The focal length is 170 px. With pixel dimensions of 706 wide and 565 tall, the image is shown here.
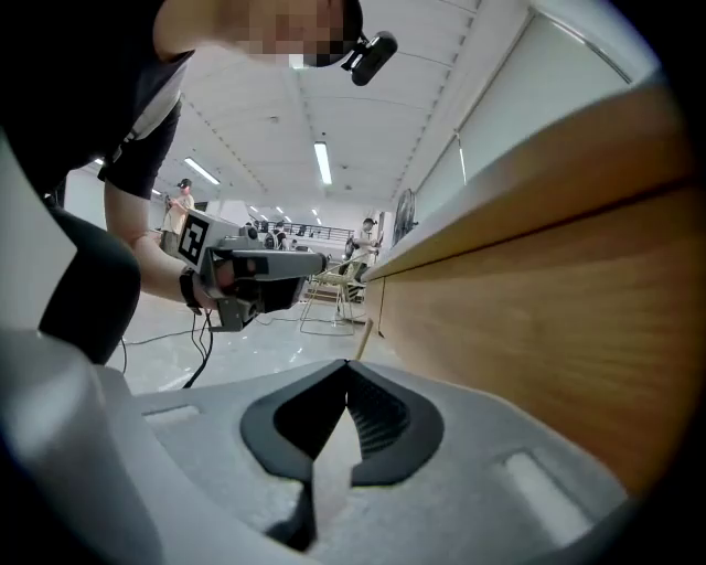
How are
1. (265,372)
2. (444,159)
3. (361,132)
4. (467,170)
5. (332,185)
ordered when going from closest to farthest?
(265,372) < (467,170) < (444,159) < (361,132) < (332,185)

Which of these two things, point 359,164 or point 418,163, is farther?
point 359,164

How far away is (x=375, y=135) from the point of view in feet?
6.459

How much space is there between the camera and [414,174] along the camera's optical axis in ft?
7.831

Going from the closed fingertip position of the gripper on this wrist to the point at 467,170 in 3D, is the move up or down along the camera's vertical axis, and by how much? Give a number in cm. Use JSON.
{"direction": "up", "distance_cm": 110.7}

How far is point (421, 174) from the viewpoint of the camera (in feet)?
7.399

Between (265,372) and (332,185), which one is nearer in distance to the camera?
(265,372)

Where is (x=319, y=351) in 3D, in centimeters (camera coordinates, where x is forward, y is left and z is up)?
(142.3, 28.5, -65.7)

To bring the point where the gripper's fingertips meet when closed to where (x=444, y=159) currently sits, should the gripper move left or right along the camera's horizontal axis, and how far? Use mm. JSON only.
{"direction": "right", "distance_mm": 1179}

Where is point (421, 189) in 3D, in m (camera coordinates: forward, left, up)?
(2.351, -1.120, 1.410)

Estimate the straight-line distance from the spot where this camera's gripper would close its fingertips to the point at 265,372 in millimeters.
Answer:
1078

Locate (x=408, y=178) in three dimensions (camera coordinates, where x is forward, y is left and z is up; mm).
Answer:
(2540, -988, 1718)

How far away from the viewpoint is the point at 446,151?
63.75 inches

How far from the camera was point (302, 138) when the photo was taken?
2.021 m

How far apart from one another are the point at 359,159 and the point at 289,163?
3.956 ft

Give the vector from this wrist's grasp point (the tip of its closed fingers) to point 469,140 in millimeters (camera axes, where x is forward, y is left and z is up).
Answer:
(1050, -1168, 1406)

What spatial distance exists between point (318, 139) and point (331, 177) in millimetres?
823

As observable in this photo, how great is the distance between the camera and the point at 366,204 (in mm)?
3681

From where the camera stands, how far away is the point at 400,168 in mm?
2566

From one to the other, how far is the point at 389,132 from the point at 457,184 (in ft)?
4.249

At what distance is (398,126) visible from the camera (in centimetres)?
178.9

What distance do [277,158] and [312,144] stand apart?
703 mm

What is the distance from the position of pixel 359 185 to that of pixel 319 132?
1.312 metres

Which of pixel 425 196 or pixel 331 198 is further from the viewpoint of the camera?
pixel 331 198

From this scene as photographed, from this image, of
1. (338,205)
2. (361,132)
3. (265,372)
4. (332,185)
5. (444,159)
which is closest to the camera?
(265,372)

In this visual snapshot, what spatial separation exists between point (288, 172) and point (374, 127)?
1.721 meters

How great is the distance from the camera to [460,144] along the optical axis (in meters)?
1.319
